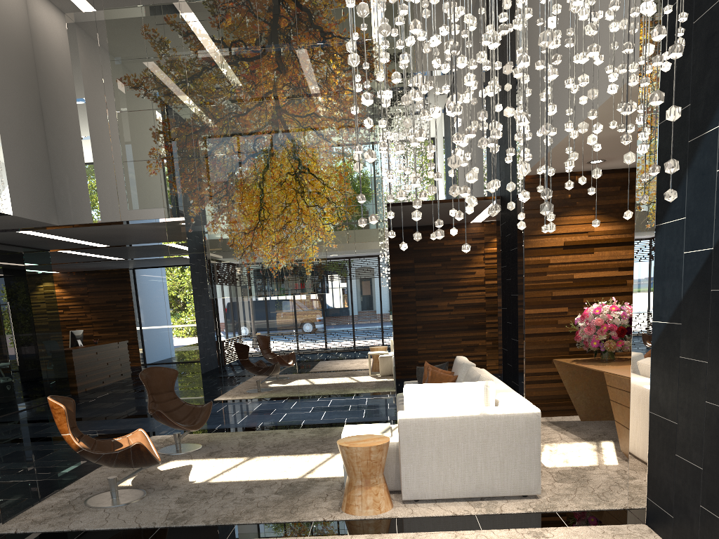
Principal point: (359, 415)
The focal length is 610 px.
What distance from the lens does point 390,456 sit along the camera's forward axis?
4.72m

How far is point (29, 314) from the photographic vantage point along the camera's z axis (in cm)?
1073

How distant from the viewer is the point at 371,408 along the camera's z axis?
8.69 meters

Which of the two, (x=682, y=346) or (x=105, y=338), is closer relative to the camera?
(x=682, y=346)

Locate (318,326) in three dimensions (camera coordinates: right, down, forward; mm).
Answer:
(-583, -1253, 8601)

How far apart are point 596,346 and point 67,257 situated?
11.6 meters

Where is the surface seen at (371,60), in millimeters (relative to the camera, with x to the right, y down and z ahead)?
(144, -4149, 7075)

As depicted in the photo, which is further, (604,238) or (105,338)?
(105,338)

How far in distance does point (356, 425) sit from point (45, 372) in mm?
8292

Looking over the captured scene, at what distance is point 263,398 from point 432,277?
170 inches

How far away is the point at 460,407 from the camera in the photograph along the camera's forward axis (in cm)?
461

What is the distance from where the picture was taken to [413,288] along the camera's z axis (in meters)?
11.3

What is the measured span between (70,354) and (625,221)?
406 inches

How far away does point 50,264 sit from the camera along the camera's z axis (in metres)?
11.5

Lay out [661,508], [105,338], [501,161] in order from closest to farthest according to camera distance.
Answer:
1. [661,508]
2. [501,161]
3. [105,338]

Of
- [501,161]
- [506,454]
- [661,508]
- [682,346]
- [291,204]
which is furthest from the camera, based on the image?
[501,161]

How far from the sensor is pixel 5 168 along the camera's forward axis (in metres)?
7.36

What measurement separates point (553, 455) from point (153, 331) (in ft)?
48.8

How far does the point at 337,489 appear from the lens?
499cm

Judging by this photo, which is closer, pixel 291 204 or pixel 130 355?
pixel 291 204

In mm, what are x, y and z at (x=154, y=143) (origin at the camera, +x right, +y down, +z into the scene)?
(-2495, -3298, 7355)

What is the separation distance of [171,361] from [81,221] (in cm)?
979

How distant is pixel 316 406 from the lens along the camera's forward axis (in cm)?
882
